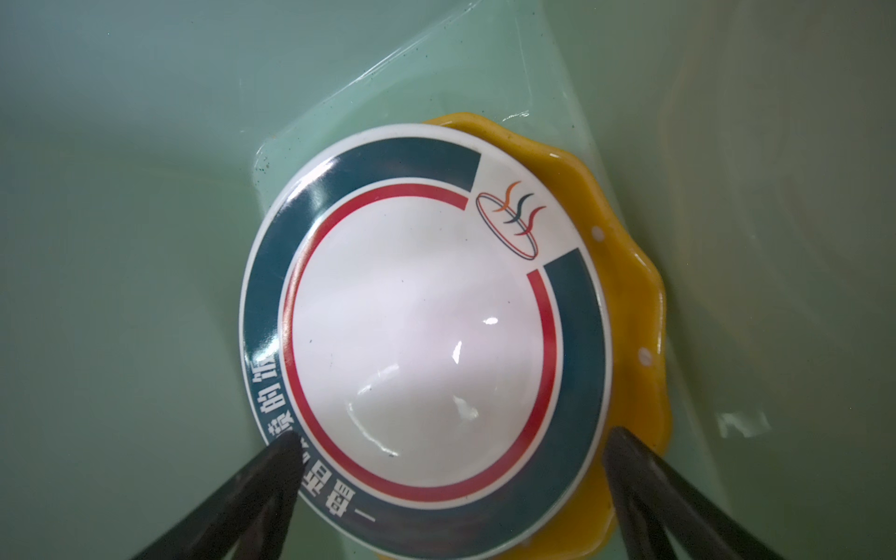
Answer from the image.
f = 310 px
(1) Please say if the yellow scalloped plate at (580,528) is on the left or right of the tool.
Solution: right
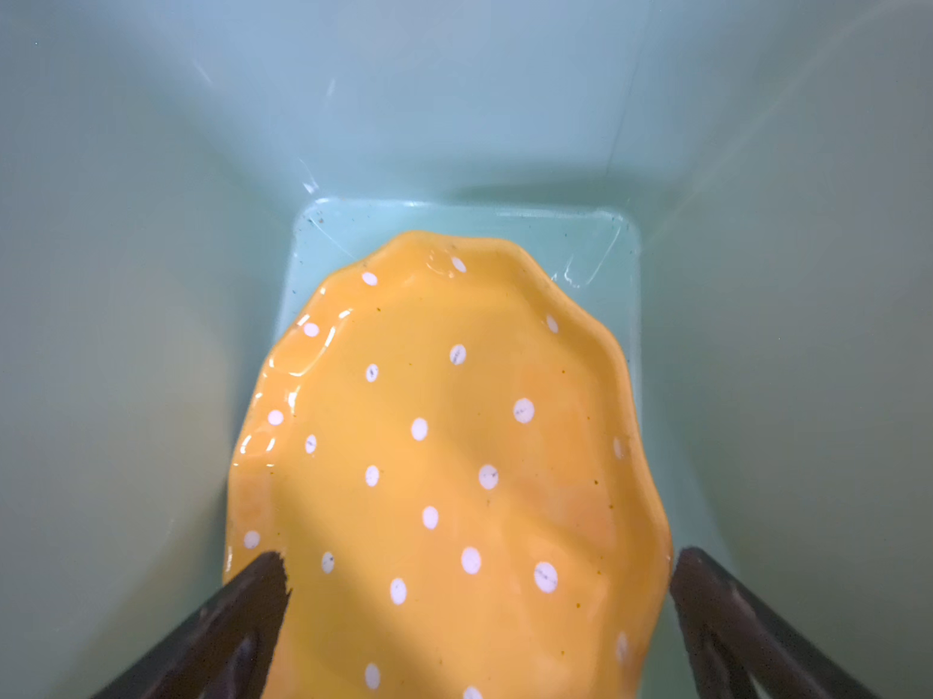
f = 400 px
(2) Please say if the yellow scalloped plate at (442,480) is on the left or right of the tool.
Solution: left
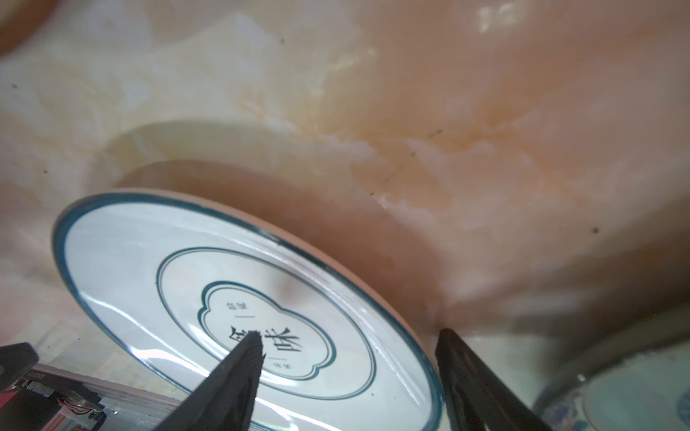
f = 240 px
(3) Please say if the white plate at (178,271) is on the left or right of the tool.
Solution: left
